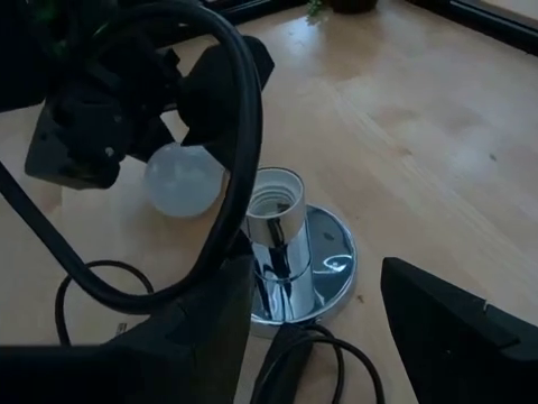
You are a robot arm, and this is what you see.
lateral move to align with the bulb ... Left 8.6cm
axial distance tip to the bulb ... 16.8cm
